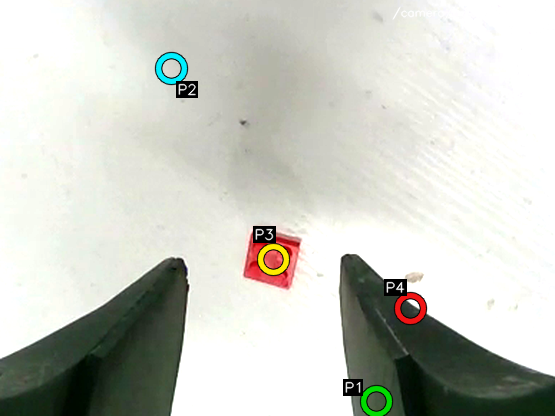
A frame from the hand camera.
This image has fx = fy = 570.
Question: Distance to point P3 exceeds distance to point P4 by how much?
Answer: Point P3 sits 8.1 cm further back.

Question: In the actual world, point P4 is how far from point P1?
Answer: My estimate is 1.9 cm.

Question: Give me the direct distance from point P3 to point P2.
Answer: Somewhere around 6.7 cm.

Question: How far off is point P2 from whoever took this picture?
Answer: I'd estimate 16.9 cm.

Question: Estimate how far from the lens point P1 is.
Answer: Looks like 9.3 cm.

